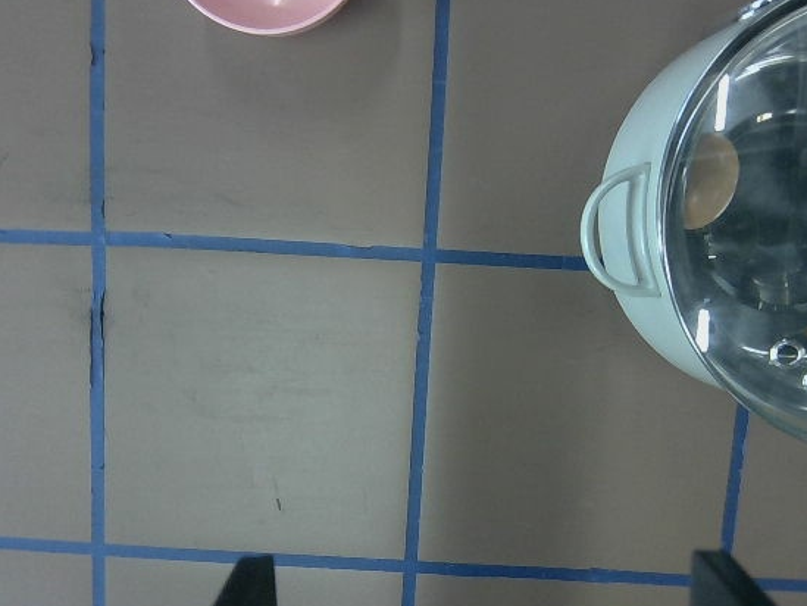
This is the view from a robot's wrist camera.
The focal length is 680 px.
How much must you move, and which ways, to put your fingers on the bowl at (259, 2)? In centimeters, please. 12.4 centimetres left; 24.2 centimetres up; 32.4 centimetres forward.
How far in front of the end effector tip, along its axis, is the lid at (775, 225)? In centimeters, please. Around 29.9 centimetres.
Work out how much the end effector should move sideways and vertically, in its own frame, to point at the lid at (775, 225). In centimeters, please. 22.0 centimetres right; 9.2 centimetres up.
